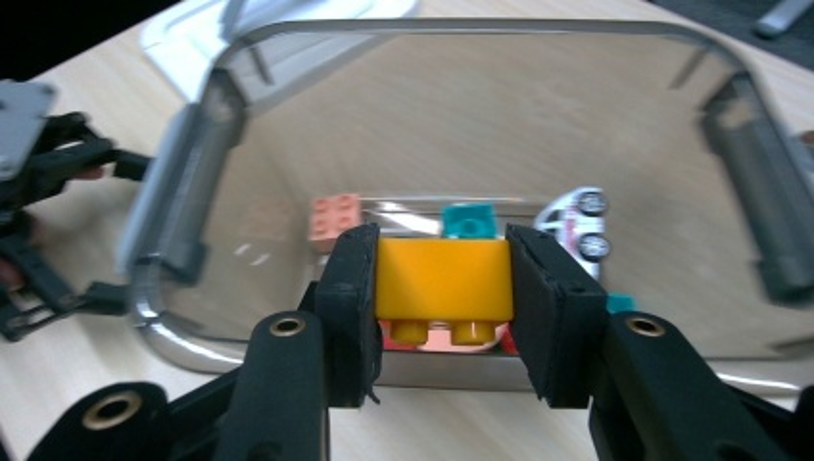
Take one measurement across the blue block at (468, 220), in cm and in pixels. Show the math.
Physical span ~ 3.3 cm
Opposite edges: (442, 220), (496, 220)
Span in pixels = 496 - 442 = 54 px
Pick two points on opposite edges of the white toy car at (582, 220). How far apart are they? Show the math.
Physical span ~ 3.9 cm
Opposite edges: (556, 198), (609, 243)
Span in pixels = sqrt((609 - 556)**2 + (243 - 198)**2) = 70 px
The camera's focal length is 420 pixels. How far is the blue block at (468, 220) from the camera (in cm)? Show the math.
Depth = focal length * physical span / span in pixels = 420 * 3.3 / 54 = 25.7 cm
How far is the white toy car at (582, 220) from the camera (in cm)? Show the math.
Depth = focal length * physical span / span in pixels = 420 * 3.9 / 70 = 23.4 cm
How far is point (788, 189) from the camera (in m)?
0.150
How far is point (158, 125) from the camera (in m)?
0.343
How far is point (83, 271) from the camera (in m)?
0.279
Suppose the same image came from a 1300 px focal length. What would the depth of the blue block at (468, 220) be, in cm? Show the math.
Depth = focal length * physical span / span in pixels = 1300 * 3.3 / 54 = 79.4 cm
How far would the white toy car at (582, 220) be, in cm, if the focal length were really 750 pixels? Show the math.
Depth = focal length * physical span / span in pixels = 750 * 3.9 / 70 = 41.8 cm
